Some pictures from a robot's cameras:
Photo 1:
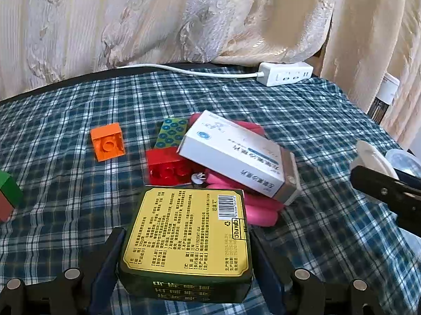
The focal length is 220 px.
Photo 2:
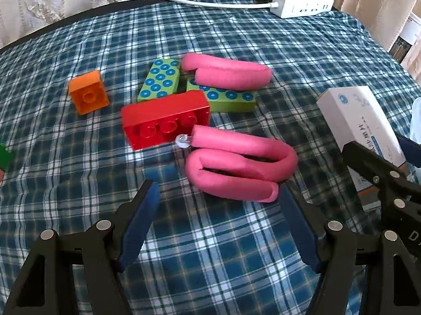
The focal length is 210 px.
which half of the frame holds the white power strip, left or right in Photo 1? right
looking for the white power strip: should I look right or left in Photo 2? right
